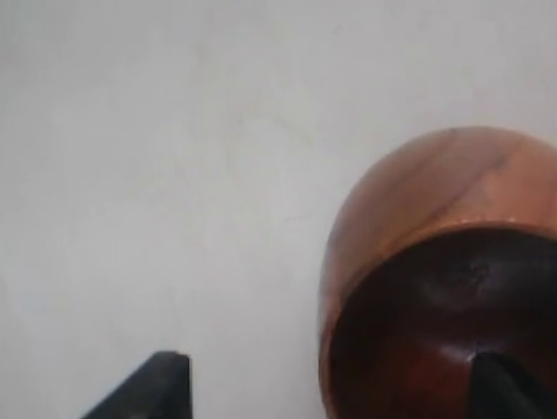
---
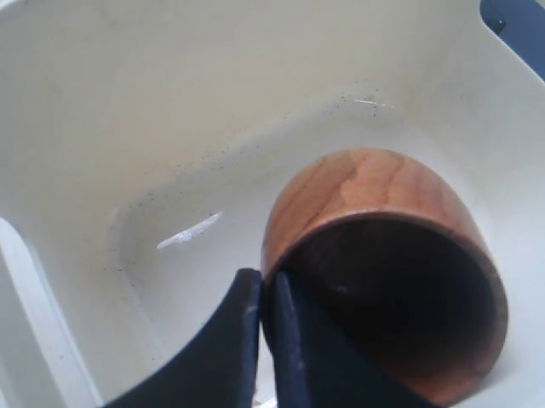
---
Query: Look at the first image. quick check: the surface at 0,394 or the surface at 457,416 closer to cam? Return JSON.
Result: {"estimate": "surface at 457,416"}
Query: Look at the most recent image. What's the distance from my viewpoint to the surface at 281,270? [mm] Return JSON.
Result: {"estimate_mm": 113}
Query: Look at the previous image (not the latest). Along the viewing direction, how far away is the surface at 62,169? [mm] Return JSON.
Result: {"estimate_mm": 219}
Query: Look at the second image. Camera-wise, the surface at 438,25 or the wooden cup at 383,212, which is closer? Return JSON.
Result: {"estimate": "wooden cup at 383,212"}
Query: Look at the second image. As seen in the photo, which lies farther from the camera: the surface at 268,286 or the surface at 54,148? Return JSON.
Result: {"estimate": "surface at 54,148"}
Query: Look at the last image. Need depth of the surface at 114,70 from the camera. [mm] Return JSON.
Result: {"estimate_mm": 180}
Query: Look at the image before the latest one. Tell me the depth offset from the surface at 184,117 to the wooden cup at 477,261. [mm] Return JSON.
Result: {"estimate_mm": -40}
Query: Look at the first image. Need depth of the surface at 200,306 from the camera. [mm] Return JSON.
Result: {"estimate_mm": 223}
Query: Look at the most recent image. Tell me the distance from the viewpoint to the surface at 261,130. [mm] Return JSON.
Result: {"estimate_mm": 276}
